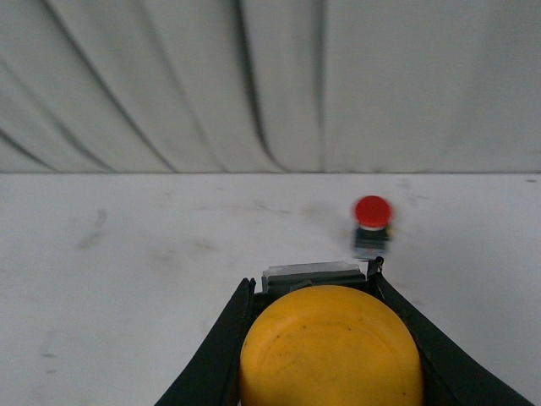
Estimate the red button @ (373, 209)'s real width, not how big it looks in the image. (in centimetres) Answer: 3.5 centimetres
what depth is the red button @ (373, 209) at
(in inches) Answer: 12.8 inches
